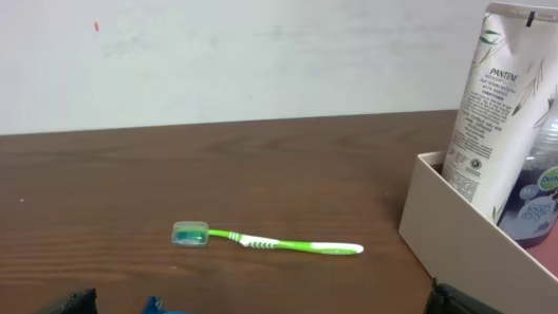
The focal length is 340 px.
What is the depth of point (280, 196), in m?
0.415
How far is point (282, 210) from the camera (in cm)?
39.1
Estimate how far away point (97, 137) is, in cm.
56.4
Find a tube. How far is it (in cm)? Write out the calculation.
Location: (533, 38)
Endpoints: (468, 80), (545, 118)
Size in the image = √((545 − 468)² + (118 − 80)²) = 86 px
True size ≈ 5.5 cm
Depth = focal length × true size ÷ size in the image = 340 × 5.5 ÷ 86 = 21.7 cm
